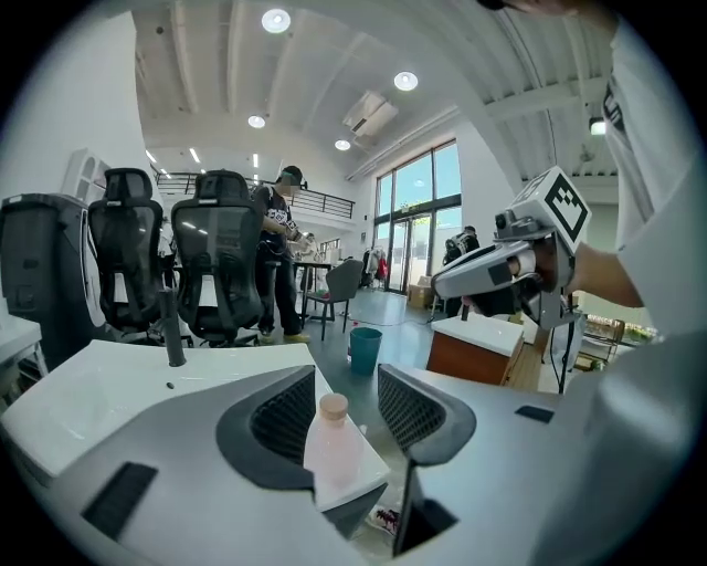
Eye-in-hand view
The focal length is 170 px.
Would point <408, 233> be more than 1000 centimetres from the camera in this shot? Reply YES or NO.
NO.
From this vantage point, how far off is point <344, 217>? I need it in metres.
Estimated at 5.963 metres.
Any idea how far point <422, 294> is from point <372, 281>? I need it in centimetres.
roughly 219.6 centimetres
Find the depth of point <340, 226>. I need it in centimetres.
594.3 centimetres, roughly.
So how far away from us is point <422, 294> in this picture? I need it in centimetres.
Somewhere near 343.4 centimetres.
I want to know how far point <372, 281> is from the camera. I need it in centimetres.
544.3 centimetres from the camera.
